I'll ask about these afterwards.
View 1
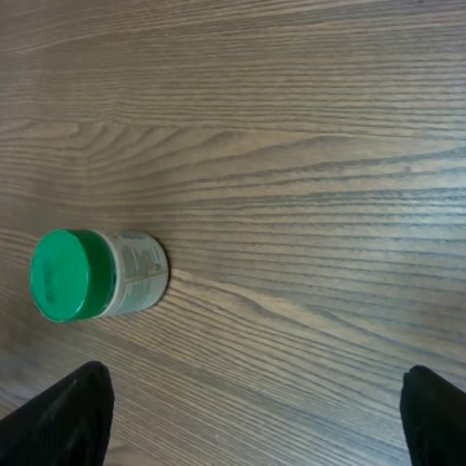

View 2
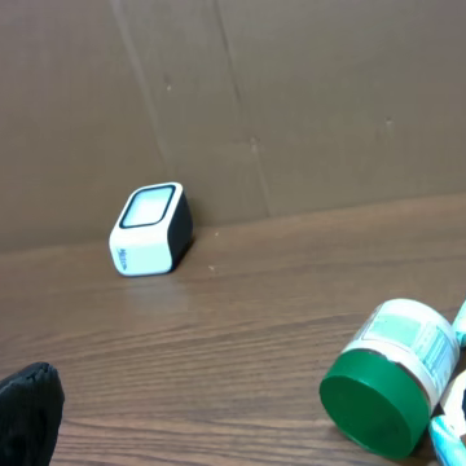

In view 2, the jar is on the right.
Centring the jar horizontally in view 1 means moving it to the right.
